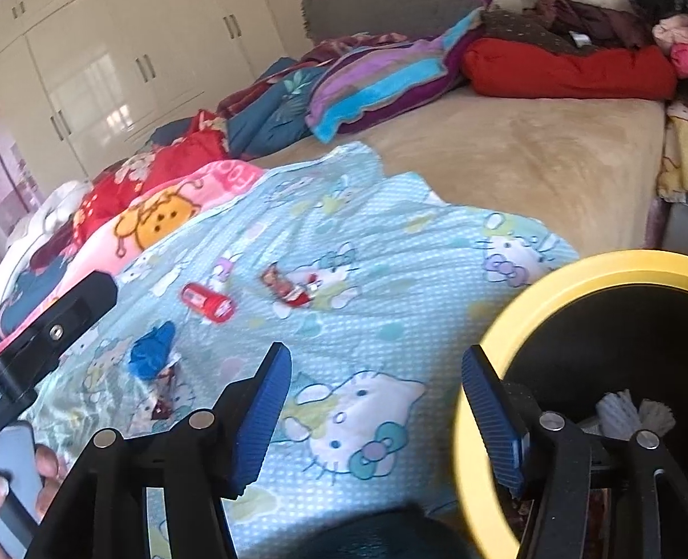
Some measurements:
Of the point at [501, 169] and the bin at [631, 268], nearest the camera position is the bin at [631, 268].
Between the point at [319, 156] and the point at [504, 313], the nearer to the camera turns out to be the point at [504, 313].
From the lens, the point at [347, 281] is about 35.5 cm away.
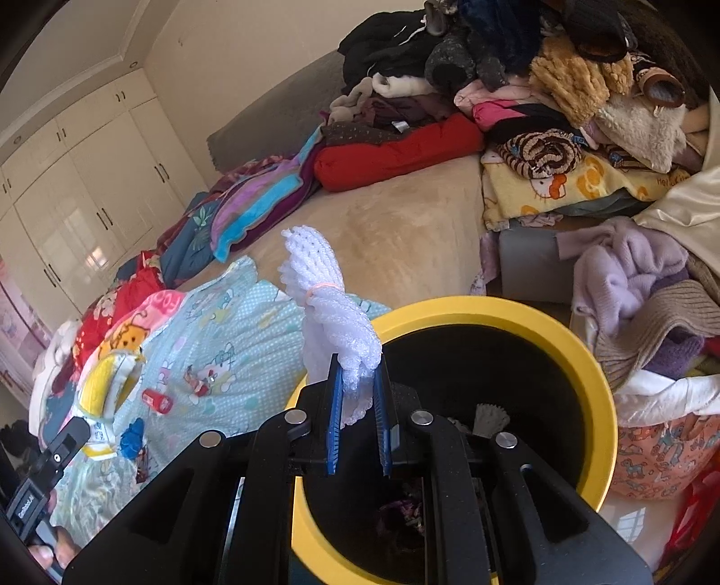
Of the point at [263, 102] and the point at [351, 255], nearest the camera position is the point at [351, 255].
Between the point at [155, 311] and the point at [265, 125], the nearer to the camera turns out to be the point at [155, 311].
From the lens, the point at [385, 404] is about 8.5 cm away.
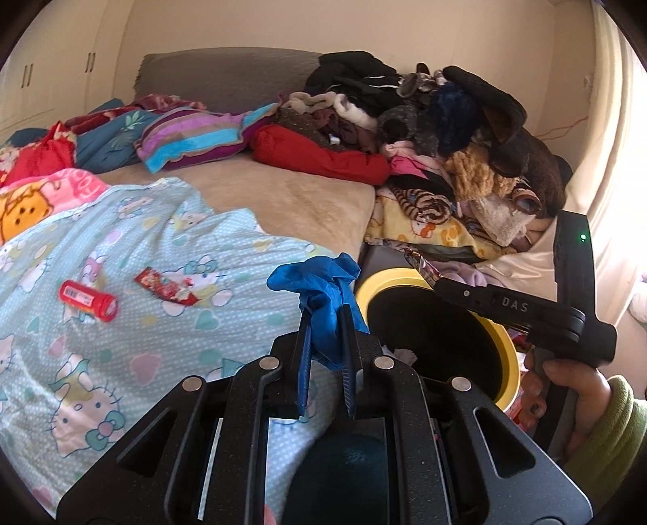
Of the point at [425, 317] and the pale blue cartoon blanket at [121, 343], nearest the camera position is the pale blue cartoon blanket at [121, 343].
Between the crumpled blue glove at [319, 283] and the red wrapper at [165, 287], the nearer to the camera turns out to be the crumpled blue glove.
From the lens, the point at [142, 105] is about 85.5 cm away.
